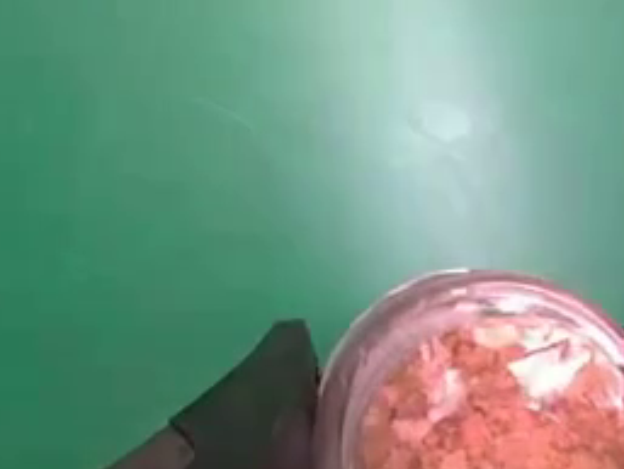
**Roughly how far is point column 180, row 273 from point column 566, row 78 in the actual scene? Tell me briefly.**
Approximately 0.127 meters.

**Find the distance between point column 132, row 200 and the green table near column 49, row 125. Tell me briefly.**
Best guess: 0.031 meters.

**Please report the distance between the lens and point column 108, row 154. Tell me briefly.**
0.228 meters from the camera.

